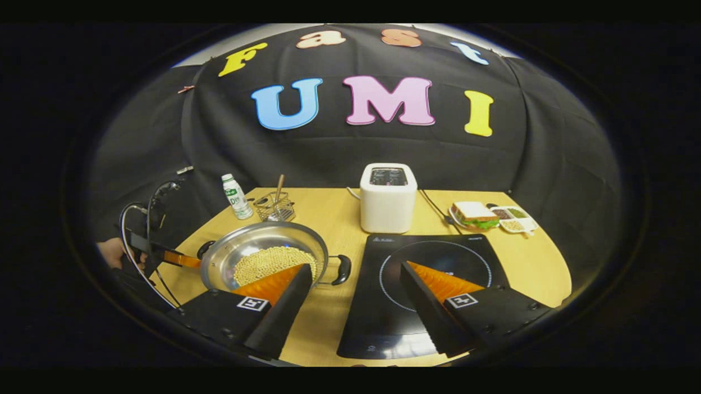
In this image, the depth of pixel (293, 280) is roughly 106mm.
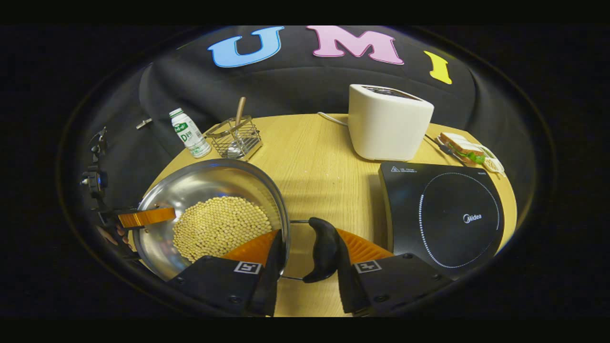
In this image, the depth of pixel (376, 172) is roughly 247mm.
